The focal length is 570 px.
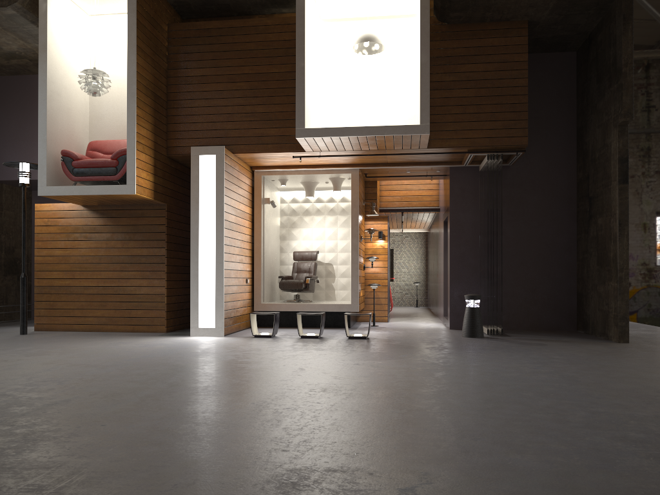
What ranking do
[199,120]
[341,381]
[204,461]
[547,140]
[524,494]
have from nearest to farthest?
[524,494]
[204,461]
[341,381]
[199,120]
[547,140]

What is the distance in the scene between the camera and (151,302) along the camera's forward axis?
389 inches

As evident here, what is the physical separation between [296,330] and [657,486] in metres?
8.13

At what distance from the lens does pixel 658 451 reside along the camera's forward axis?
3.06 m

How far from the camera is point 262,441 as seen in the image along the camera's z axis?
128 inches

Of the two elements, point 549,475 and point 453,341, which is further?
point 453,341

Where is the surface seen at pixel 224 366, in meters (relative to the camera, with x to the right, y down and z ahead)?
(-1.12, 0.96, 6.05)

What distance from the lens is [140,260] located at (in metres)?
9.91

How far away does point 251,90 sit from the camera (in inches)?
381

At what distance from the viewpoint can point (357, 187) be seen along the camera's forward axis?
35.1 ft

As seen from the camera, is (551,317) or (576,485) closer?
(576,485)

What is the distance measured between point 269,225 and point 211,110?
2706 mm

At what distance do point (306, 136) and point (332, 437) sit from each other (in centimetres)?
610

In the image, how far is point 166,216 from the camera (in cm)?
985

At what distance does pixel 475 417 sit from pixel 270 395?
5.32ft

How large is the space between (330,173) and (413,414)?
7463 mm

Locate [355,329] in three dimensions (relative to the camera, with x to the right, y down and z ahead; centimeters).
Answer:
(47, 99, 1056)

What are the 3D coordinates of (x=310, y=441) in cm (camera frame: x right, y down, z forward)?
(-11, 94, 324)

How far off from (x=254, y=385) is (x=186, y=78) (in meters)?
6.75

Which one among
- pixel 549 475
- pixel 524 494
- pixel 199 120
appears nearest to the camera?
pixel 524 494

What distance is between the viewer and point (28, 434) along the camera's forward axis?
339 centimetres

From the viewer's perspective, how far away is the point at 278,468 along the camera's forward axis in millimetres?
2781

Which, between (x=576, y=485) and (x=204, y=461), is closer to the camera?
(x=576, y=485)
